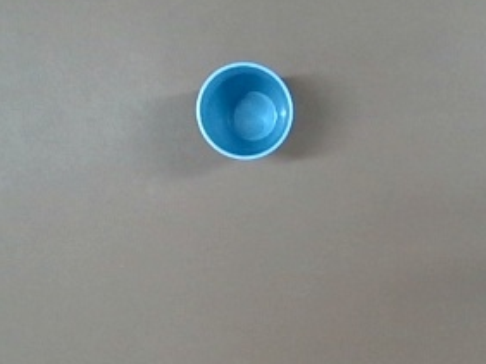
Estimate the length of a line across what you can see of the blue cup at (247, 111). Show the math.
Physical size ≈ 8.1 cm
Edges: (197, 111), (292, 111)
Apparent size = 292 - 197 = 95 px
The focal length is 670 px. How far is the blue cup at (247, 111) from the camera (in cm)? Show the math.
Distance from the camera = focal length × physical size / apparent size = 670 × 8.1 / 95 = 57.1 cm
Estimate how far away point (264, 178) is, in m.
0.650
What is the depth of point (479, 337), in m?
0.671
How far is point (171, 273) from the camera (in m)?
0.657
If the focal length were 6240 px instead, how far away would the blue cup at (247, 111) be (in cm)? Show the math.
Distance from the camera = focal length × physical size / apparent size = 6240 × 8.1 / 95 = 532.0 cm
